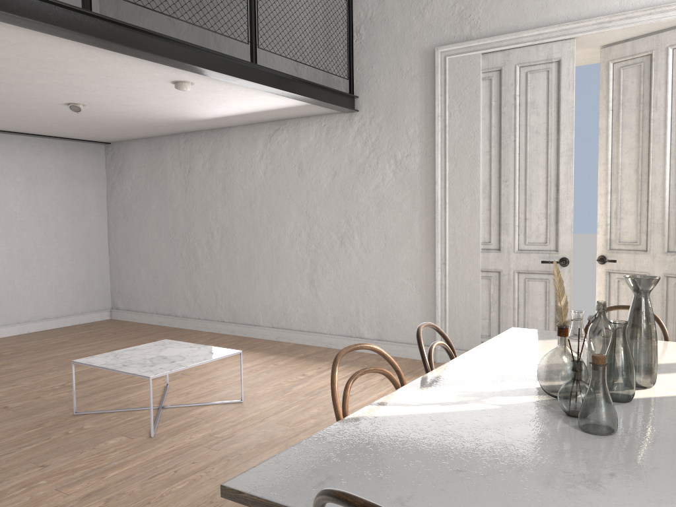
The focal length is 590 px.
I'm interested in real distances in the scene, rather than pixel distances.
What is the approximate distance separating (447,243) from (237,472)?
304 cm

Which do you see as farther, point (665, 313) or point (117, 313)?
point (117, 313)

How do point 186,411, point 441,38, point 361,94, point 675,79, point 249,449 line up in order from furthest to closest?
point 361,94 → point 441,38 → point 675,79 → point 186,411 → point 249,449

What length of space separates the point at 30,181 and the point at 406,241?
487cm

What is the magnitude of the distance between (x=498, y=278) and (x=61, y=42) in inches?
152

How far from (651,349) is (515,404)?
543 millimetres

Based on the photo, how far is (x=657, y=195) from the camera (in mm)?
4679

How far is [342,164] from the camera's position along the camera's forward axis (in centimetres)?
604

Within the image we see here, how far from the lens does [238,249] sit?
6916 mm

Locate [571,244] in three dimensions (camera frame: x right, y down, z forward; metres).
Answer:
(1.95, -0.12, 4.88)

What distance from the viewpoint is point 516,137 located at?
200 inches

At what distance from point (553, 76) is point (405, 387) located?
3.79 metres

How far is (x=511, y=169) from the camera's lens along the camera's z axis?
5.11m

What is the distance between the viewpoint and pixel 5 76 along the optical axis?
14.3 feet

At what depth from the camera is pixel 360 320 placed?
6048 millimetres

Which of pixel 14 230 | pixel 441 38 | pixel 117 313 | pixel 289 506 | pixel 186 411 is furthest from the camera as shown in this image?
pixel 117 313

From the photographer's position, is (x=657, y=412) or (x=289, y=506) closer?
(x=289, y=506)

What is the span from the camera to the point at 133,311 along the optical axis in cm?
803

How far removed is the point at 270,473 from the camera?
138 cm

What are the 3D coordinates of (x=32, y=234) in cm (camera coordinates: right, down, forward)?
(-384, -30, 736)

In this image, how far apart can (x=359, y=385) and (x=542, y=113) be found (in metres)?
2.76

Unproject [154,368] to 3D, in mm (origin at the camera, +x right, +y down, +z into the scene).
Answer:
(-1228, 734, 3923)

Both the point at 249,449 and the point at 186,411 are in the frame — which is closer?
the point at 249,449
